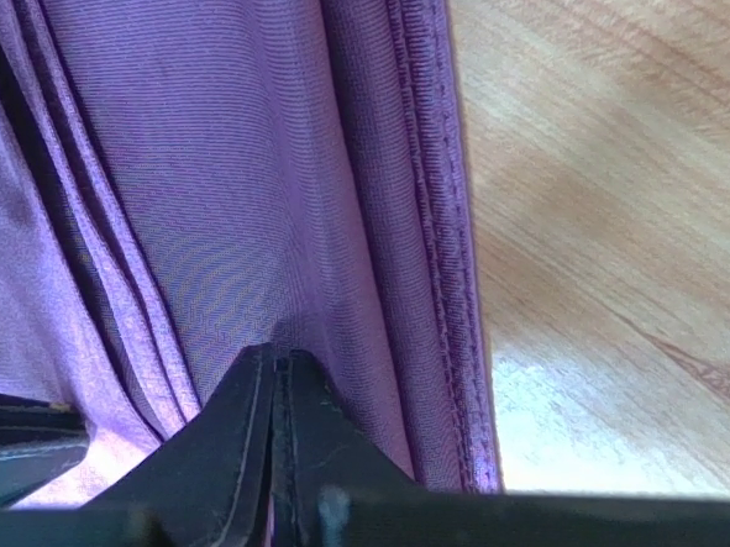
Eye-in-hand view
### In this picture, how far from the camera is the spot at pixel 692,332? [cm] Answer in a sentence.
The spot at pixel 692,332 lies at roughly 11.2 cm from the camera.

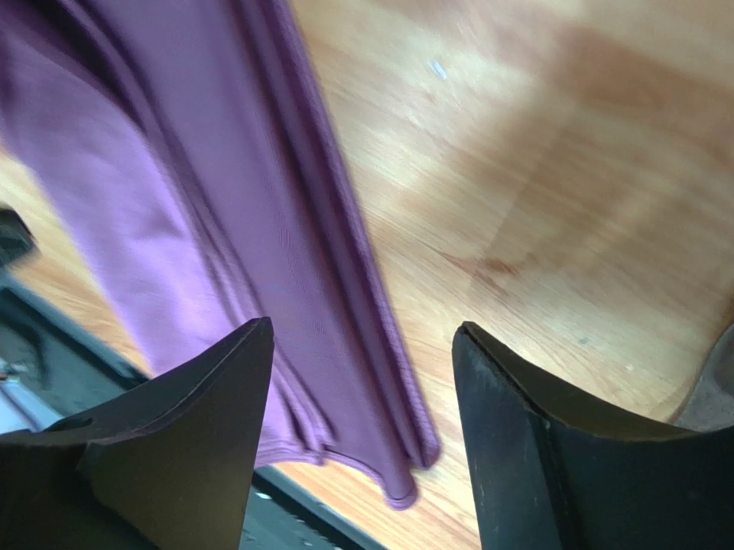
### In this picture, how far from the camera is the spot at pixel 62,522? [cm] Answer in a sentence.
The spot at pixel 62,522 lies at roughly 5.4 cm from the camera.

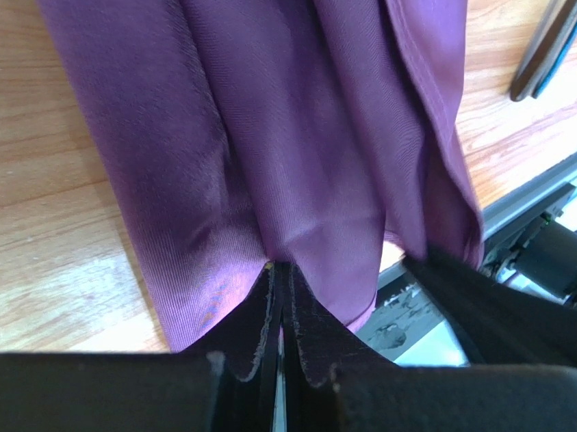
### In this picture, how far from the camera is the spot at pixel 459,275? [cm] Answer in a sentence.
The spot at pixel 459,275 lies at roughly 14.4 cm from the camera.

